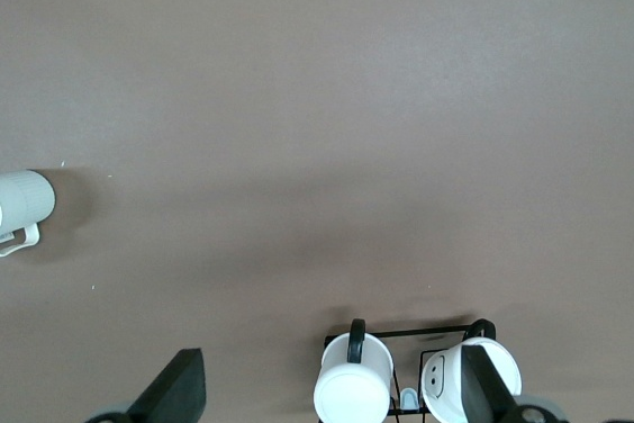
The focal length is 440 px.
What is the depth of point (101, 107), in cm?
59.0
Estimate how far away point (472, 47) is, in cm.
55.1
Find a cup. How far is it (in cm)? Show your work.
Pixel: (355, 372)
Edges: (319, 374), (389, 381)
Size in pixels = sqrt((389 - 319)^2 + (381 - 374)^2) = 70 px
Actual size ≈ 8.3 cm
Distance from the camera = focal length * actual size / size in pixels = 440 * 8.3 / 70 = 52.2 cm
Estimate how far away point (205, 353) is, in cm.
65.8
